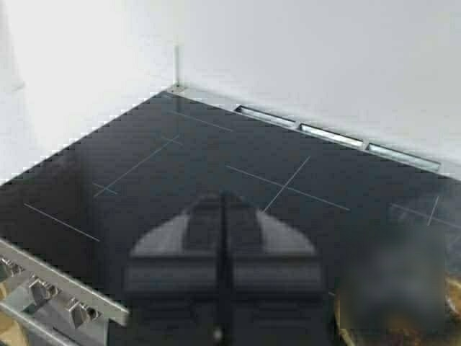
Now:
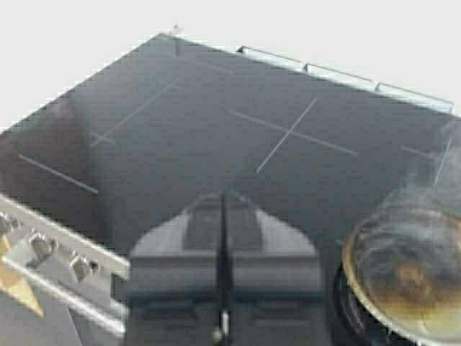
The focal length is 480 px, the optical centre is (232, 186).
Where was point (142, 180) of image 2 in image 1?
[142, 229]
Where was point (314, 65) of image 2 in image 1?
[307, 125]
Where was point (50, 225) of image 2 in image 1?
[50, 272]
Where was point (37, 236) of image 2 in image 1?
[37, 282]
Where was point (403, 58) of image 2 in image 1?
[392, 119]
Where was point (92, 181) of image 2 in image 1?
[93, 229]
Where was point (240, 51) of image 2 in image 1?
[238, 110]
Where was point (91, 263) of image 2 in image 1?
[90, 309]
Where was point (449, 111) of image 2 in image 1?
[437, 170]
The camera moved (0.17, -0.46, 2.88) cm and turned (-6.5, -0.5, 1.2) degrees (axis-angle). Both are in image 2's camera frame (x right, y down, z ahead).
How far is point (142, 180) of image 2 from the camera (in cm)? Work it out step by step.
Same point in image 1: (142, 229)
Lens distortion: small
Corrected for the turn = (142, 229) rotated by (6.5, 0.5, -1.2) degrees = (147, 176)
Disparity in x = 147 - 142 = 5 px, too small to triangulate
Depth by eye: about 66.2 cm
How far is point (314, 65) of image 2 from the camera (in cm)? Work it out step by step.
Same point in image 1: (307, 125)
Lens distortion: small
Corrected for the turn = (307, 125) rotated by (6.5, 0.5, -1.2) degrees = (311, 67)
Disparity in x = 311 - 314 = -3 px, too small to triangulate
Depth by eye: about 89.1 cm
